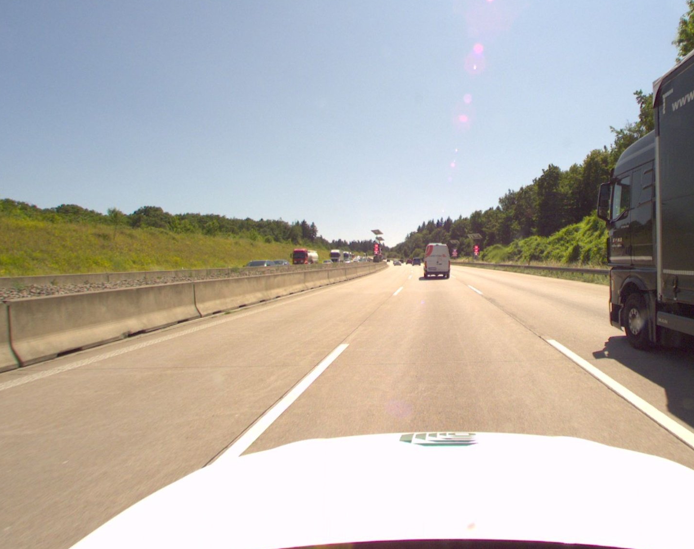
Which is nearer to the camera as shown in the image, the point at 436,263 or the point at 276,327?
the point at 276,327

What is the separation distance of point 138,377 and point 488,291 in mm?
16150

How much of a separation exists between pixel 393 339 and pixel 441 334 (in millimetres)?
1091

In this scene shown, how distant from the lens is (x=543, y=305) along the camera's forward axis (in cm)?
1393

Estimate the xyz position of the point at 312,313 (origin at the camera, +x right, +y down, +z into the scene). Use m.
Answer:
(-0.87, 1.13, 14.39)

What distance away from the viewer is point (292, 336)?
1003 centimetres

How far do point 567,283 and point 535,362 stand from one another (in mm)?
20225

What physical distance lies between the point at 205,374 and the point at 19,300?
553 centimetres

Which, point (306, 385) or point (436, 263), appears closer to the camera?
point (306, 385)

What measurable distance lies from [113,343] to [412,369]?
670cm

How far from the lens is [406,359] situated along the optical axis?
7233mm

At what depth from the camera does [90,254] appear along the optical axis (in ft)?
164

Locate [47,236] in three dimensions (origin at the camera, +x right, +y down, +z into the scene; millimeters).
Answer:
(-26095, -3432, 47827)

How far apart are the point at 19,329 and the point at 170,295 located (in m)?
4.65

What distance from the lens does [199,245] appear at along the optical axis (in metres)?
77.7

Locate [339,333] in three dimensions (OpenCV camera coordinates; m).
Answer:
(-0.05, 1.22, 10.11)

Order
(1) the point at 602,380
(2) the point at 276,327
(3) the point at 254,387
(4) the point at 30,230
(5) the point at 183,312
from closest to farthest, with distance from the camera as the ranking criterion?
(1) the point at 602,380 < (3) the point at 254,387 < (2) the point at 276,327 < (5) the point at 183,312 < (4) the point at 30,230

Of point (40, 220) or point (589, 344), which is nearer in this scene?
point (589, 344)

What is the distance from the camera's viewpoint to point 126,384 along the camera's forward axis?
22.1 ft

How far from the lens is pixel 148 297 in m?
12.1

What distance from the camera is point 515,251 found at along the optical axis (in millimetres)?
68504

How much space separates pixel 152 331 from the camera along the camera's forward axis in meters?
11.8

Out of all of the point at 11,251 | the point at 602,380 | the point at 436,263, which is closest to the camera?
the point at 602,380
